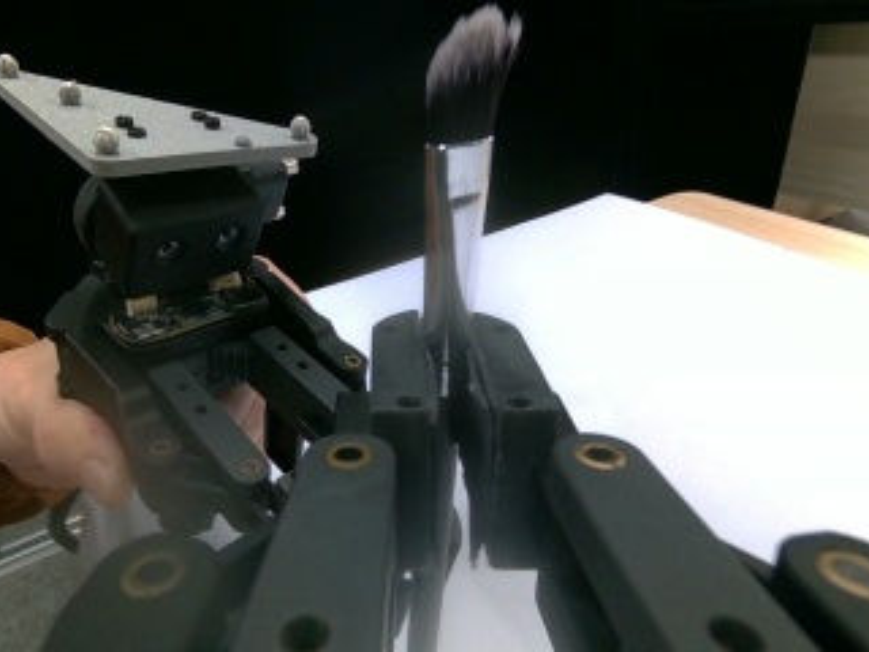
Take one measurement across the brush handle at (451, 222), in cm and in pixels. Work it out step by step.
Physical span ≈ 3.2 cm
Edges: (437, 359), (459, 146)
Span in pixels = √((459 − 437)² + (359 − 146)²) = 214 px
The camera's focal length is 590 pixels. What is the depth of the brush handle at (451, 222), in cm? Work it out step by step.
Depth = focal length × physical span ÷ span in pixels = 590 × 3.2 ÷ 214 = 8.8 cm
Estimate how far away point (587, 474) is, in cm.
6.6
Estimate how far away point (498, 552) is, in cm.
8.1
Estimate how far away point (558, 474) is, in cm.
6.8
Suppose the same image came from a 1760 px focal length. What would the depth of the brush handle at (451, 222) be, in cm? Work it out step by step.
Depth = focal length × physical span ÷ span in pixels = 1760 × 3.2 ÷ 214 = 26.3 cm
